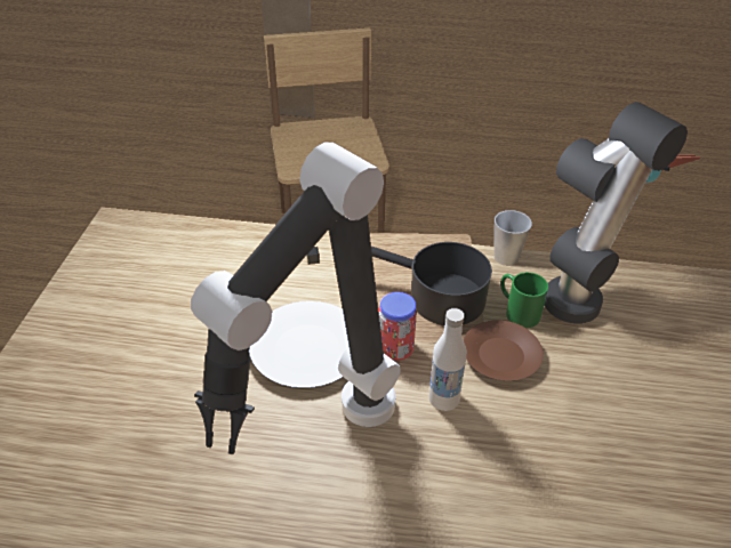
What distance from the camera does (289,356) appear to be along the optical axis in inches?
57.85

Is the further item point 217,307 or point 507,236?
point 507,236

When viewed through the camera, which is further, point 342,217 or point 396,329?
point 396,329

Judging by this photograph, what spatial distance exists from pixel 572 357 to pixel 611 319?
154mm

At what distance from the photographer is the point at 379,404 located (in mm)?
1344

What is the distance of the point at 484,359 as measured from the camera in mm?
1468

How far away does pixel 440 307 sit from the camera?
150.8 centimetres

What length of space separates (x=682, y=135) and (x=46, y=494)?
130.2 cm

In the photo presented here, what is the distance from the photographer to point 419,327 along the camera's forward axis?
5.047 feet

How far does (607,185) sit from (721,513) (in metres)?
0.619

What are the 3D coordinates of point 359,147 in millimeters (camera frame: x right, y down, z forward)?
(-25, -511, 2928)

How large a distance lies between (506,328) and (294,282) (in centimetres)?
48.3

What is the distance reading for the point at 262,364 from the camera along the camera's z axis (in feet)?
4.703

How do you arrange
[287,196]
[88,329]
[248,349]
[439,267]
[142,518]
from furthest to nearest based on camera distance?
[287,196] > [439,267] > [88,329] > [142,518] > [248,349]

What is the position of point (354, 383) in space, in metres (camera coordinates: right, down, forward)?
(-0.019, 0.195, 1.294)

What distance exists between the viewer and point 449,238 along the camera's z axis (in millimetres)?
1758

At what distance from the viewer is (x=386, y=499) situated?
48.79 inches
